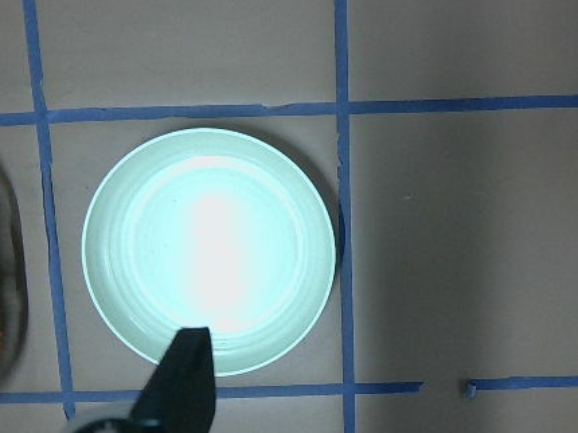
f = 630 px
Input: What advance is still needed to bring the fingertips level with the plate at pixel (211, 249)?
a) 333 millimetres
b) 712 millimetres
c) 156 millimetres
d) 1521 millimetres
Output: a) 333 millimetres
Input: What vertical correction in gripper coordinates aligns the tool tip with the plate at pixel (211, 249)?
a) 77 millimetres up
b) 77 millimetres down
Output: b) 77 millimetres down
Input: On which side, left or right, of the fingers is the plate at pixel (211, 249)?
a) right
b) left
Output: b) left
